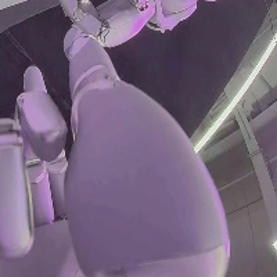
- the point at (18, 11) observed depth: 31.9 cm
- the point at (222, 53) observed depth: 110.8 cm
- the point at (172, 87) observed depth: 114.9 cm
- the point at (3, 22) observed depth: 28.8 cm
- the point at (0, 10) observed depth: 24.4 cm
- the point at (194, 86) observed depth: 118.0 cm
